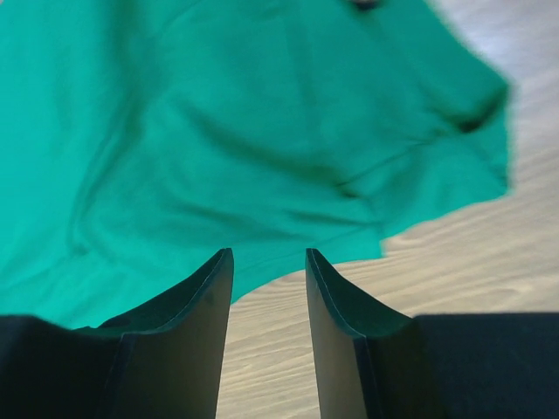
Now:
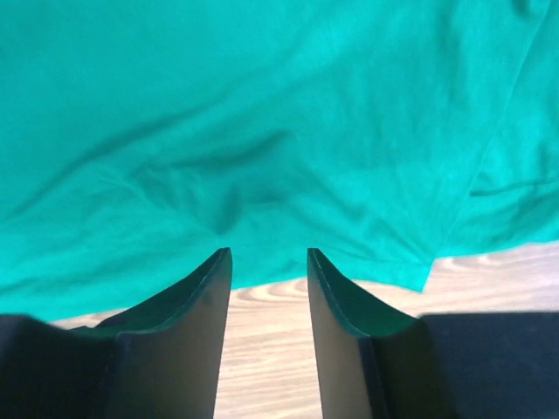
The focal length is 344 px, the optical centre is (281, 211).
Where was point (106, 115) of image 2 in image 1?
[21, 200]
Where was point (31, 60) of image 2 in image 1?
out of view
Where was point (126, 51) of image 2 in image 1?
[6, 152]
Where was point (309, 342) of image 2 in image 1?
[273, 346]
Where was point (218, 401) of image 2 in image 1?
[228, 405]
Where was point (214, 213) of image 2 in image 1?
[128, 252]
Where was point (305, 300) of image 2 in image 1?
[245, 310]
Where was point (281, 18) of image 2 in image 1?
[88, 91]
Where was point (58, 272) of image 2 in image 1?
[54, 317]
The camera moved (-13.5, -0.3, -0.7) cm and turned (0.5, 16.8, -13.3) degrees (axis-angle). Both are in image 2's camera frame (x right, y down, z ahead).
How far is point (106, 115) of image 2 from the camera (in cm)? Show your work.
Same point in image 1: (21, 200)
Lens distortion: small
With the camera's turn undone = (21, 200) rotated by (-0.5, -16.8, 13.3) degrees = (-174, 105)
Parallax in x = -174 - 106 = -280 px
Pixels from centre = -174 - 281 = -455 px
Depth = (focal length × move right - pixels from centre × move ahead) / parallax = (344 × (-13.5) - (-455) × (-0.7)) / (-280) = (-4644 - 318.5) / (-280) = -4962.5 / (-280) = 17.7 cm
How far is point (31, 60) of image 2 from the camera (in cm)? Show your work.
Same point in image 1: out of view, so can't triangulate
Depth by eye ≈ 15.8 cm
